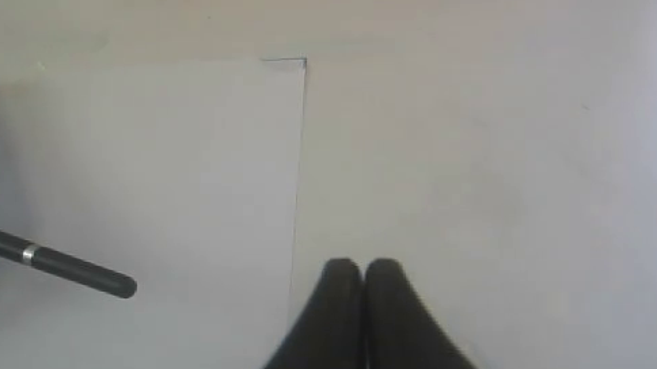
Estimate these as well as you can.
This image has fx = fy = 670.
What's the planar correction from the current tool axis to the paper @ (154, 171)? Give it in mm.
Move 115 mm to the left and 86 mm down.
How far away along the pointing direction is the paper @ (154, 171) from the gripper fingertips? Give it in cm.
Looks like 26.4 cm.
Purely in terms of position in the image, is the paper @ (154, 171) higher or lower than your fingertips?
In the image, the paper @ (154, 171) appears higher than the fingertips.
